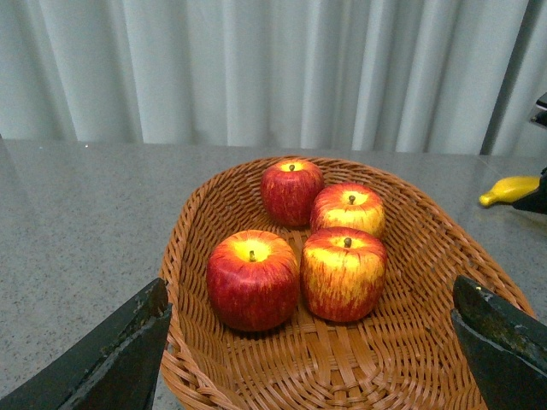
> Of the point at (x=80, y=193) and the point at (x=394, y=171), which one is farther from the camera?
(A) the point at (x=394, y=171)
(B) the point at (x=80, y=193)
A
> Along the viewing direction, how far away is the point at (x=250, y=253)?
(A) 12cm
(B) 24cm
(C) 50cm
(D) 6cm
B
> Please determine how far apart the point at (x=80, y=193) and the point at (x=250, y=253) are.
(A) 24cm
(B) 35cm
B
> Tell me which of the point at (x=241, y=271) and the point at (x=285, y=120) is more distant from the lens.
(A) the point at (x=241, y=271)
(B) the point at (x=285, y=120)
B
